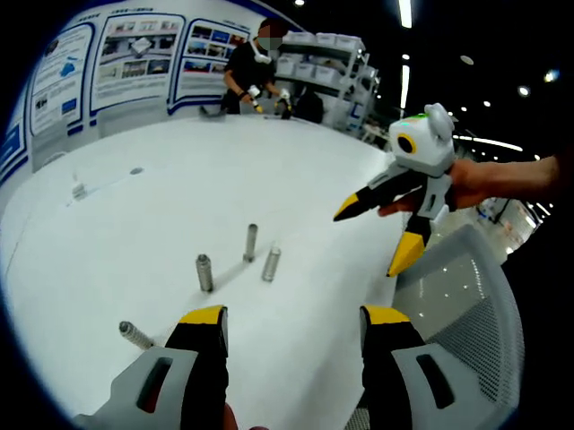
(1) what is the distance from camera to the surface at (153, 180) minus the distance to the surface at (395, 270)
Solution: 19.2 centimetres
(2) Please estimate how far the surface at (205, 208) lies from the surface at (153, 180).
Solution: 17.2 centimetres
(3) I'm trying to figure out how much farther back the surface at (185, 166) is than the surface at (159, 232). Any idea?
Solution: 17.9 centimetres
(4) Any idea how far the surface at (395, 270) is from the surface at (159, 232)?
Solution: 31.0 centimetres
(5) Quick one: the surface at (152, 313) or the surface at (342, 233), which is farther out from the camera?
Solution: the surface at (342, 233)
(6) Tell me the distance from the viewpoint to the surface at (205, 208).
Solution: 31.4 centimetres
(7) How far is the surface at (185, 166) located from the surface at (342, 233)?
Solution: 40.7 centimetres
